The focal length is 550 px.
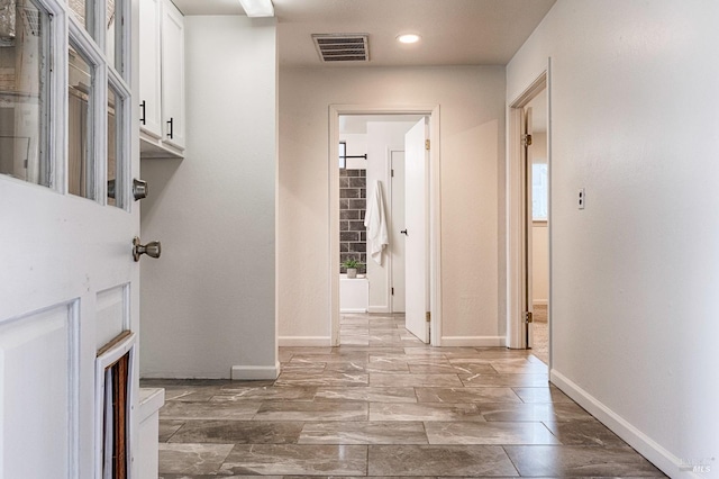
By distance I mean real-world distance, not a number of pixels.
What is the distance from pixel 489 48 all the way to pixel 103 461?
3826mm

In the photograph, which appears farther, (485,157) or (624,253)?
(485,157)

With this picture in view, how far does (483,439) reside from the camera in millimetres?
2334

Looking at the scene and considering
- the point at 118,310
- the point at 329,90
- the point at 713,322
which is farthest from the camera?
the point at 329,90

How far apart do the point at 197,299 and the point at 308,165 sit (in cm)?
149

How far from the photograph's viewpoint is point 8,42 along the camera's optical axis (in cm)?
67

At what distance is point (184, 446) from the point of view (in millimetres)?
2250

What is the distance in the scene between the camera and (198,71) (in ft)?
11.2

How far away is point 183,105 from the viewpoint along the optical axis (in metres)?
3.36

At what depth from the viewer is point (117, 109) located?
3.49 ft

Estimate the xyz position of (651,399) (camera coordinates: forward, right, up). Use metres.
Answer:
(2.10, 1.11, -0.61)

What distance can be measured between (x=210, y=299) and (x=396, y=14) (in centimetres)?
211

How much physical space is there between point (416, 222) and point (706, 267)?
3146 mm

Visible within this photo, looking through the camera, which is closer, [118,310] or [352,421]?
[118,310]

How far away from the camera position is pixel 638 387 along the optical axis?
2193mm

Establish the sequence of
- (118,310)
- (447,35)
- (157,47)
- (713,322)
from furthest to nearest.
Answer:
(447,35) > (157,47) > (713,322) > (118,310)

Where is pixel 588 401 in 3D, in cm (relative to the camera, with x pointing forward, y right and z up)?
(271, 113, -80)

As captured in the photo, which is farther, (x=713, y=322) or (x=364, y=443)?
(x=364, y=443)

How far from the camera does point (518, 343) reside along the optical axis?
171 inches

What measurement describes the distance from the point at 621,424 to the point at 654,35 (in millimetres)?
1574

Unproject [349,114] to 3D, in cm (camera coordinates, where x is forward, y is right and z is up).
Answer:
(447, -8, 102)

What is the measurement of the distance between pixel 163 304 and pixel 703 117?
2978 mm

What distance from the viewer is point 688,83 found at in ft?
6.13
